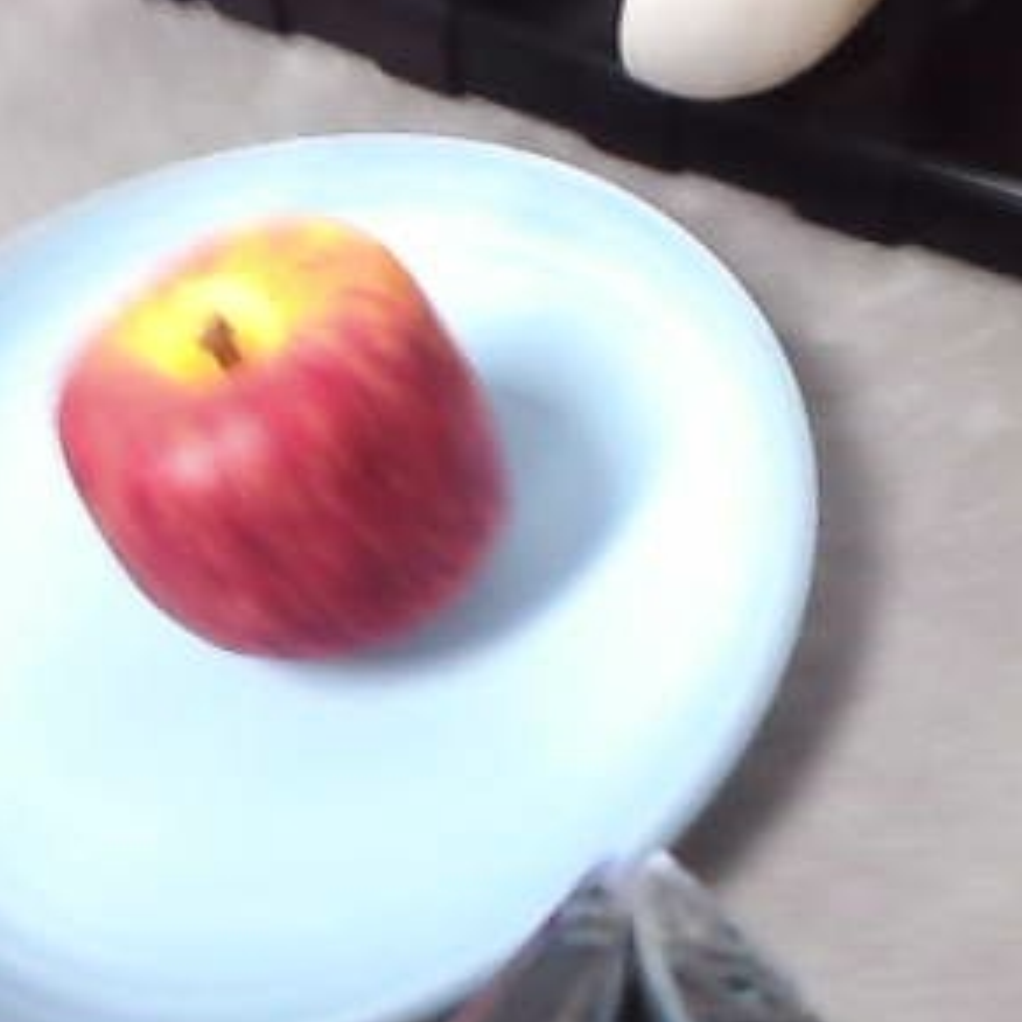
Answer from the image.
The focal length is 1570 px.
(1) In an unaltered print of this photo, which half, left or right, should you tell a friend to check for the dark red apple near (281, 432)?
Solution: left
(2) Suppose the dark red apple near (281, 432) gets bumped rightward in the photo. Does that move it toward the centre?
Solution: yes
